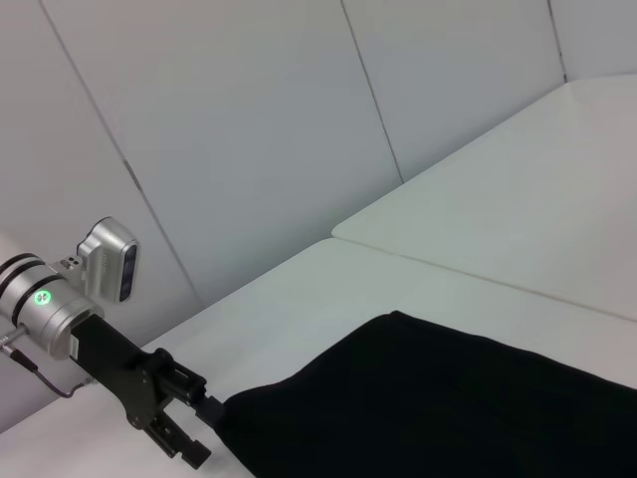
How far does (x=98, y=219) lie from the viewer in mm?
796

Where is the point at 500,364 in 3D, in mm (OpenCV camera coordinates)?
(141, 100, 487)

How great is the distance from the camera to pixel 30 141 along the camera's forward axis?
73.4 centimetres

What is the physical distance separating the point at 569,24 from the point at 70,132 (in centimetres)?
81.5

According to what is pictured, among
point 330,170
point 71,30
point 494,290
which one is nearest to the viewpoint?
point 494,290

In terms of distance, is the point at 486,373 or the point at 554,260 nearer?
the point at 486,373

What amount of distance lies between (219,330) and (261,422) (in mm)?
230

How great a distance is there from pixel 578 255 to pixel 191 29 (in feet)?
1.794

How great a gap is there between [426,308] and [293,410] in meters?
0.174

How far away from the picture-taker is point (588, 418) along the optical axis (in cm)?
40.9

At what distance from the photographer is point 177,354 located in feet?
2.436

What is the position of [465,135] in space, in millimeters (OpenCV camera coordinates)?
(241, -179, 1033)

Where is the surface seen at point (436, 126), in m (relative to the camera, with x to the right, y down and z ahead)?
(0.186, -0.188, 1.002)

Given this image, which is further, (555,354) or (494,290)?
(494,290)

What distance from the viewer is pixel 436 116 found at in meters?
0.996

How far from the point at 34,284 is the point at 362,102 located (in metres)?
0.562

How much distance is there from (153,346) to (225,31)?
1.401ft

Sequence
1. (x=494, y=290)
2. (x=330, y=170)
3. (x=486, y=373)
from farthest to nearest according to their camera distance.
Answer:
(x=330, y=170), (x=494, y=290), (x=486, y=373)

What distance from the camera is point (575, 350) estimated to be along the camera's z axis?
1.579ft

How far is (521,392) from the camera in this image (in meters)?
0.453

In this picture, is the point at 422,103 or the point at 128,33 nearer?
the point at 128,33

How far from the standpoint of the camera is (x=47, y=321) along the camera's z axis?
525 millimetres

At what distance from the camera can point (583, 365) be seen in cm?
46.2
